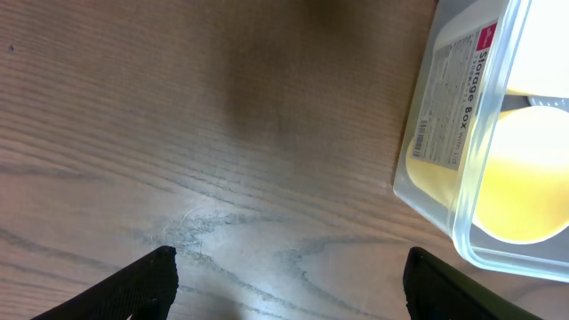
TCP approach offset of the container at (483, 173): 5 centimeters
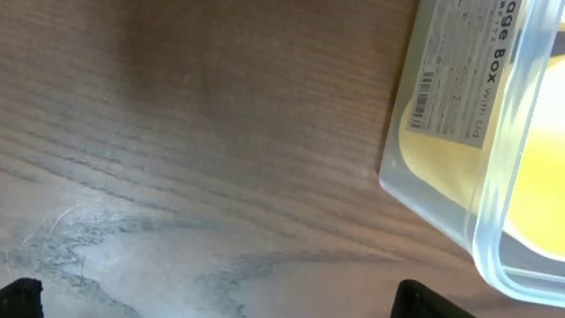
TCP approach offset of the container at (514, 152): 5 centimeters
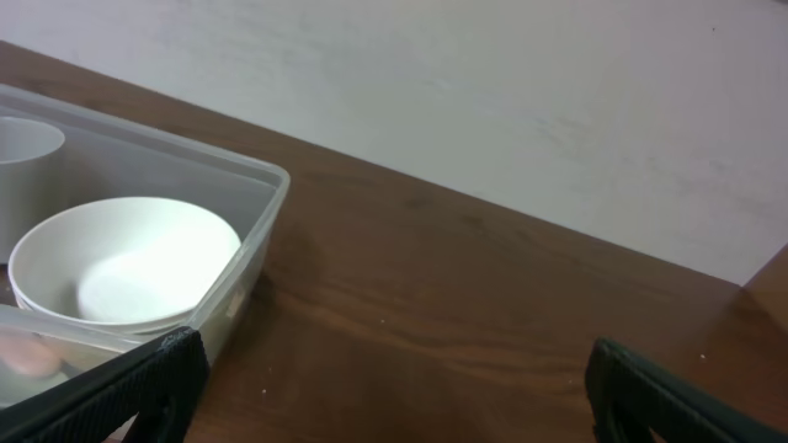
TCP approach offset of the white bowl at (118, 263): 15 centimeters
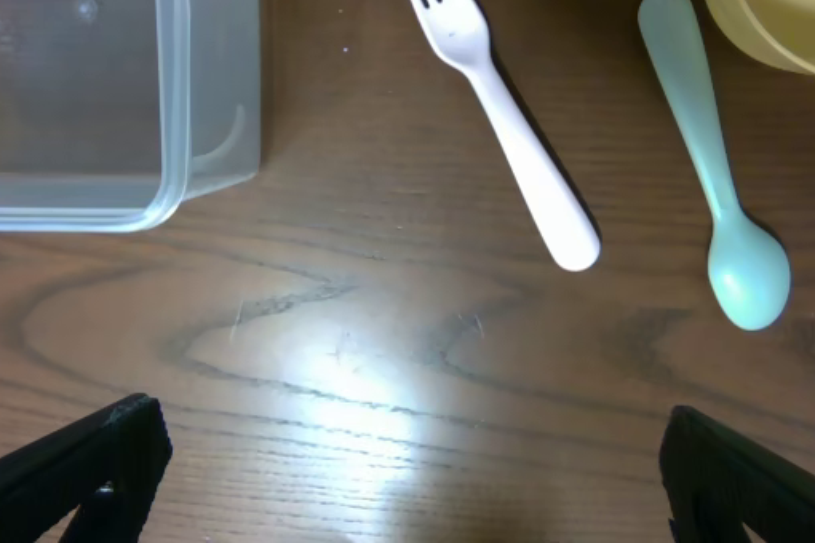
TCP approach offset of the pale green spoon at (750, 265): 14 centimeters
